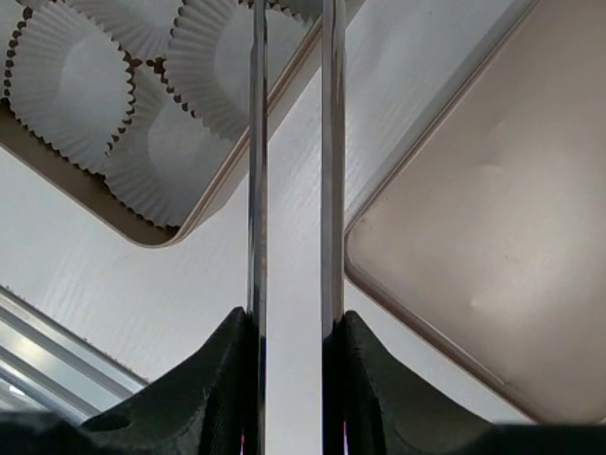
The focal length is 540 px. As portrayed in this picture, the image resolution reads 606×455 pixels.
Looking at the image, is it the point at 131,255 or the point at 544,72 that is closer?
the point at 544,72

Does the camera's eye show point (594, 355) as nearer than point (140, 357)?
Yes

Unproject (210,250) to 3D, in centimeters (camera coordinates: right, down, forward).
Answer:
(-5.3, 1.3, 31.1)

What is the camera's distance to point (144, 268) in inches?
12.75

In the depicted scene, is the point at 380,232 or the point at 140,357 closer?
the point at 380,232

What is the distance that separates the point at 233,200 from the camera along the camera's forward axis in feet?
0.98

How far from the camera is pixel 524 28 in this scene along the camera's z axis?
24.5 cm

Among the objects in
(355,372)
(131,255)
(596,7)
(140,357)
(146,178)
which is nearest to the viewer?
(355,372)

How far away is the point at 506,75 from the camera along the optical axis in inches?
9.96

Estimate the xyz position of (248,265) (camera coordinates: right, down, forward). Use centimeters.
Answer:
(-3.0, 2.2, 30.5)

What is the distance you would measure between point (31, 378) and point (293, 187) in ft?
0.77

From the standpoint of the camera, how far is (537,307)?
283 millimetres

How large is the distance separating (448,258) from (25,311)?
27.0 centimetres

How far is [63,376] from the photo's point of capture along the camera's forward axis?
0.36 meters

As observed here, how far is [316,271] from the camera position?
0.990 feet

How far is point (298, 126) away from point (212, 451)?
219 mm

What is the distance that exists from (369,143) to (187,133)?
89 millimetres

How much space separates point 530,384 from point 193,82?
0.785 ft

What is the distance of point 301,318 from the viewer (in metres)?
0.31

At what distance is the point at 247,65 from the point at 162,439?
21.6 cm

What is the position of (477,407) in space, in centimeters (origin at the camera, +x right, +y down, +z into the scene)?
(10.1, 10.4, 30.8)

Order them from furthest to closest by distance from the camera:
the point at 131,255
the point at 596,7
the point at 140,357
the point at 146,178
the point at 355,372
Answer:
the point at 140,357, the point at 131,255, the point at 146,178, the point at 596,7, the point at 355,372

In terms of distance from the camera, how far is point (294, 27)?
9.35 inches
